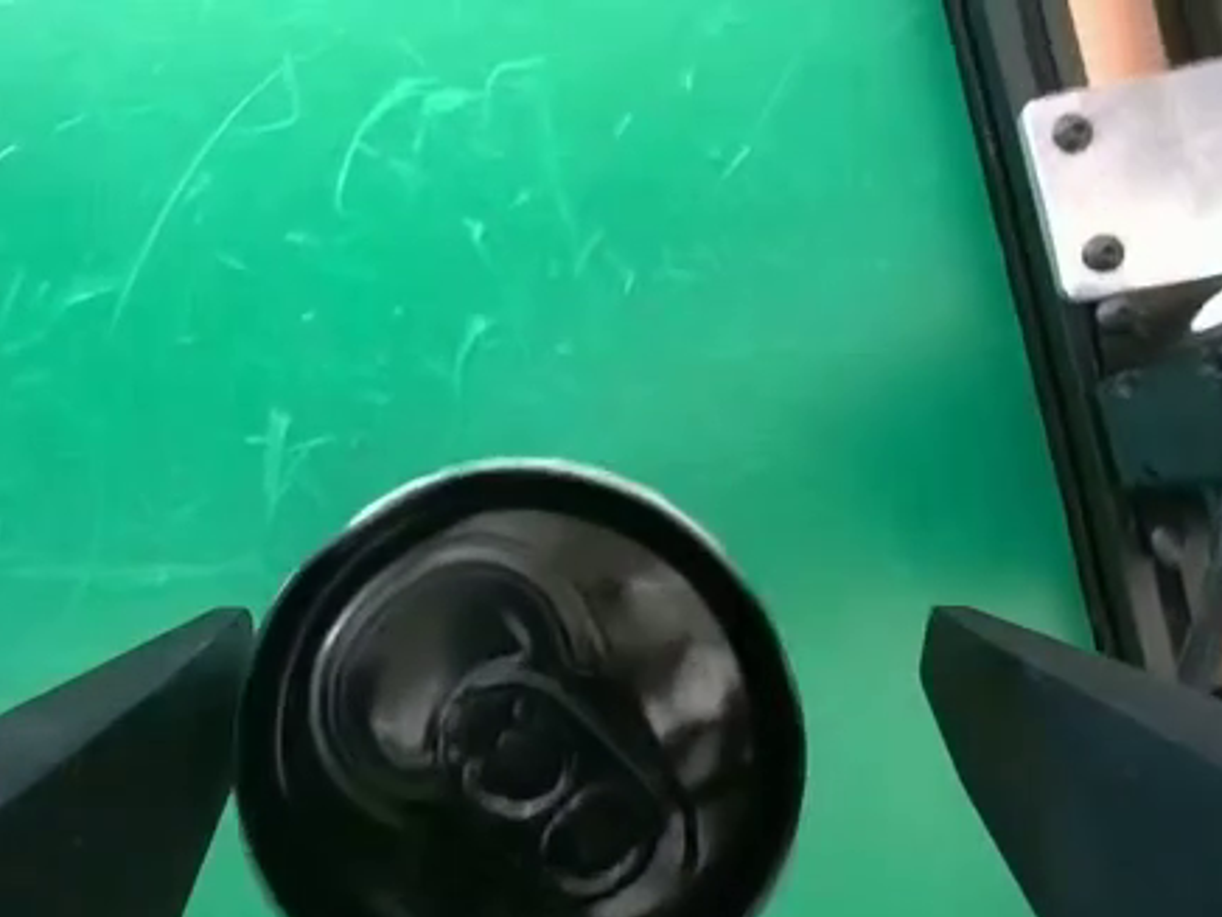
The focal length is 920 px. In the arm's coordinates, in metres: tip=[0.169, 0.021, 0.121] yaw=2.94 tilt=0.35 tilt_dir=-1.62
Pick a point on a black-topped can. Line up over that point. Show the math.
Black-topped can: pixel (528, 736)
Where the gripper would land: (618, 661)
Error right in the image: about -0.009 m
Error up in the image: about -0.004 m
Image right, in the arm's axes = (cos(yaw), sin(yaw)) = (cos(2.94), sin(2.94)) = (-0.980, 0.200)
Image up, in the arm's axes = (-sin(yaw), cos(yaw)) = (-0.200, -0.980)
Move = error right * image right + error up * image up = -0.009 * (-0.980, 0.200) + (-0.004) * (-0.200, -0.980) = (0.010, 0.002) m
New position = tip + move = (0.169, 0.021) + (0.010, 0.002) = (0.179, 0.023) m
Length of the move = sqrt(0.010^2 + 0.002^2) = 0.010 m
Lined up to begin with (within 0.02 m)? 0.010 < 0.02, so yes
